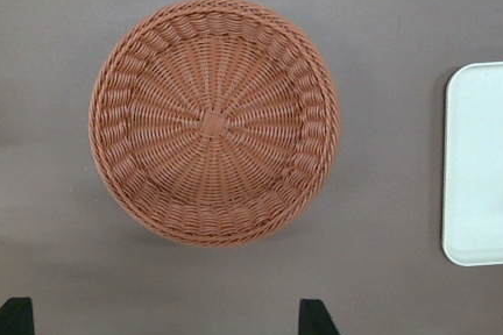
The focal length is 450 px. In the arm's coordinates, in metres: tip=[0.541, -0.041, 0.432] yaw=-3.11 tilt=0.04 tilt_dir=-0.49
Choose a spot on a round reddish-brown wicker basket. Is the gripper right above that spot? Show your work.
Round reddish-brown wicker basket: pixel (214, 114)
Going straight down, the gripper lands at: (204, 154)
Offset right in the picture ≈ 0.015 m
Offset up in the picture ≈ 0.051 m
Picture right, in the arm's axes = (cos(yaw), sin(yaw)) = (cos(-3.11), sin(-3.11)) = (-1.000, -0.032)
Picture up, in the arm's axes = (-sin(yaw), cos(yaw)) = (0.032, -1.000)
Move = offset right * picture right + offset up * picture up = 0.015 * (-1.000, -0.032) + 0.051 * (0.032, -1.000) = (-0.013, -0.051) m
Target = tip + move = (0.541, -0.041) + (-0.013, -0.051) = (0.528, -0.092) m
Length of the move = sqrt((-0.013)^2 + (-0.051)^2) = 0.053 m
Lined up (within 0.02 m)? 0.053 >= 0.02, so no
